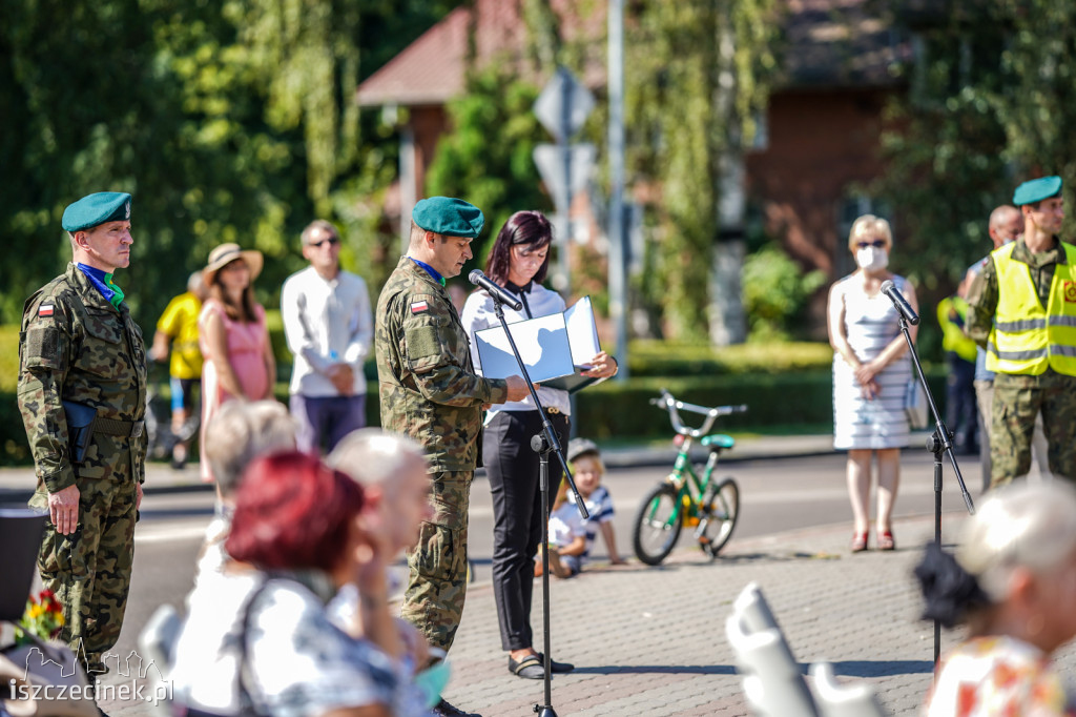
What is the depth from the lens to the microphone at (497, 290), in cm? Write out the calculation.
Edge pixels: (470, 272), (521, 310)
Actual size parallel to the image plane ≈ 26.0 cm
Size in pixels = √((521 - 470)² + (310 - 272)²) = 64 px
Focal length ≈ 2550 px
Depth = focal length × actual size / size in pixels = 2550 × 26.0 / 64 = 1035.9 cm
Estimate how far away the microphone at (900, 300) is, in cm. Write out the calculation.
Edge pixels: (884, 281), (916, 325)
Actual size parallel to the image plane ≈ 24.9 cm
Size in pixels = √((916 - 884)² + (325 - 281)²) = 54 px
Depth = focal length × actual size / size in pixels = 2550 × 24.9 / 54 = 1175.8 cm
